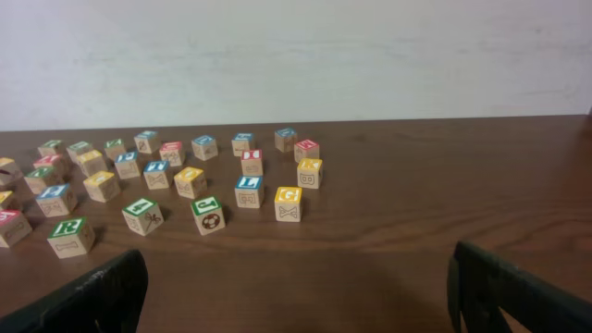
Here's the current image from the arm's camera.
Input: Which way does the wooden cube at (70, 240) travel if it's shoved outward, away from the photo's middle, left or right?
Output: left
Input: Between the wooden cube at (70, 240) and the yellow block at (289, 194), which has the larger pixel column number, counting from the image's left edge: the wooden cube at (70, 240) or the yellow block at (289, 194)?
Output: the yellow block
